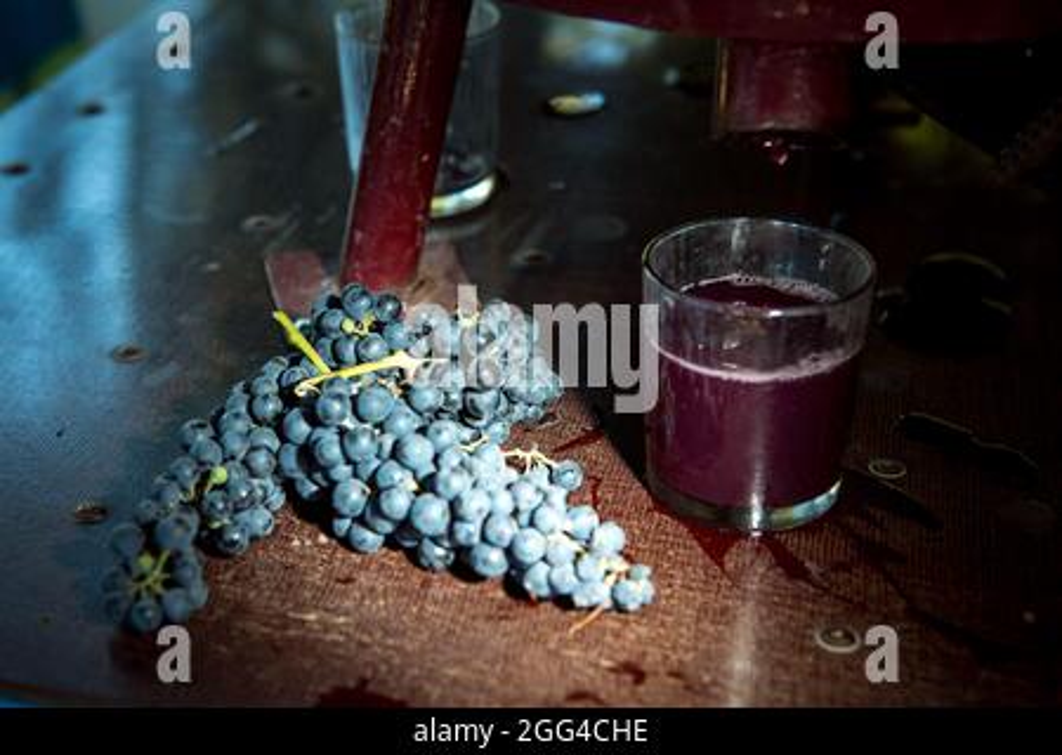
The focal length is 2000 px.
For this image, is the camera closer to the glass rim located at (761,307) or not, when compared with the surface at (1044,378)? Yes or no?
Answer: Yes.
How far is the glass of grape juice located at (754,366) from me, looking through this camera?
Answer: Around 66.6cm.
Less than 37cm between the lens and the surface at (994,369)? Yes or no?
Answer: No.
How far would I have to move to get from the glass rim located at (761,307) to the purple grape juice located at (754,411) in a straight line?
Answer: Roughly 3.5cm.
